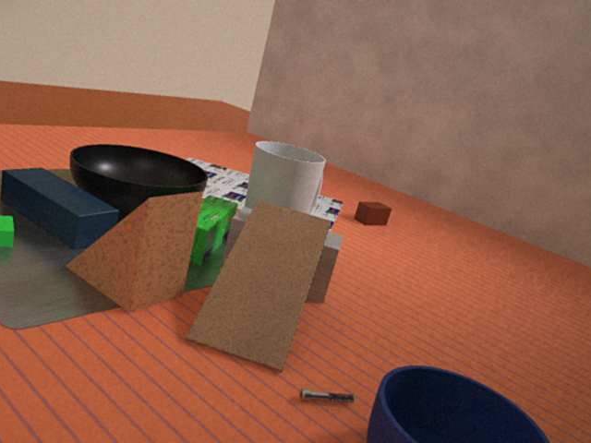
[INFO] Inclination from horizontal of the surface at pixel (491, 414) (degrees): 87
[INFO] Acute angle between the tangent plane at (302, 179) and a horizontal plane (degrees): 88
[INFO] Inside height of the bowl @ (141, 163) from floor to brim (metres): 0.05
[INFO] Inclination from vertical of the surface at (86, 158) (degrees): 13
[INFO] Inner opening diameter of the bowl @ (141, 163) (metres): 0.17
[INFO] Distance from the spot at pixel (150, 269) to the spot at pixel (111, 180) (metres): 0.19
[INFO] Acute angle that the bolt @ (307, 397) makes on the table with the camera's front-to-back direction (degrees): 71
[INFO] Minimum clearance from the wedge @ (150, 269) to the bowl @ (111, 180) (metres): 0.08
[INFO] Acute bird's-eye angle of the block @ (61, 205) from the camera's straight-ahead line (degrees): 61
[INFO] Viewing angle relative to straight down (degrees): 72
